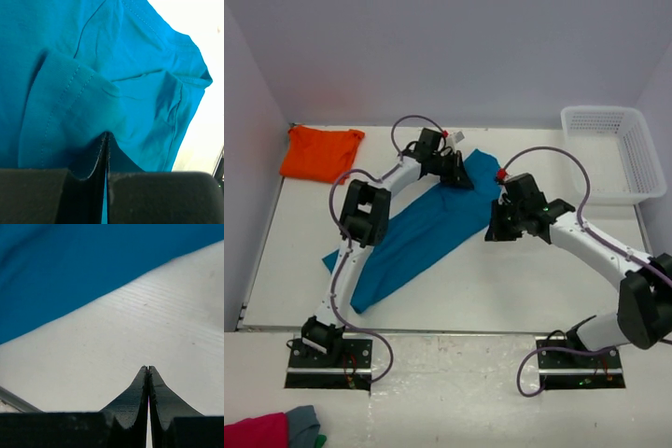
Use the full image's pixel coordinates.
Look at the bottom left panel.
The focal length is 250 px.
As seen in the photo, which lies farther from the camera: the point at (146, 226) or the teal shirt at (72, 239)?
The teal shirt at (72, 239) sits farther back.
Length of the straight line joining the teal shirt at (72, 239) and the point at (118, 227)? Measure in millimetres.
Around 56 millimetres, point to point.
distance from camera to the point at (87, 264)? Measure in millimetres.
That's 255 millimetres.
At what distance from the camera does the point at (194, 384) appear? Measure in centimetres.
Close to 24.1 centimetres.
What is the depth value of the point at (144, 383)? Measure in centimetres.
Close to 11.3 centimetres.
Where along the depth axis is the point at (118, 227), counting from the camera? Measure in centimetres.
Close to 22.3 centimetres.
